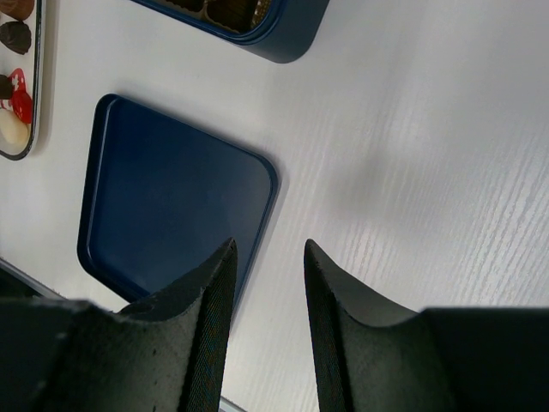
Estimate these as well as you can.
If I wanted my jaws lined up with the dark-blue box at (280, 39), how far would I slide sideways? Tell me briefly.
Looks like 0.5cm to the right.
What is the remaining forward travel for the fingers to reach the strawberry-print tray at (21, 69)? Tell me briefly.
Approximately 24.3cm.
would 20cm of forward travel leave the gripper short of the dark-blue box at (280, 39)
No
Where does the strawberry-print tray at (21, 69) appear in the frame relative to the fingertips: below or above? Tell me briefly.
The strawberry-print tray at (21, 69) appears above the fingertips in the frame.
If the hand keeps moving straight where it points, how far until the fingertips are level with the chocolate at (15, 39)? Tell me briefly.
24.5cm forward.
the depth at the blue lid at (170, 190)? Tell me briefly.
I'd say 29.1cm.
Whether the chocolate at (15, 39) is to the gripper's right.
No
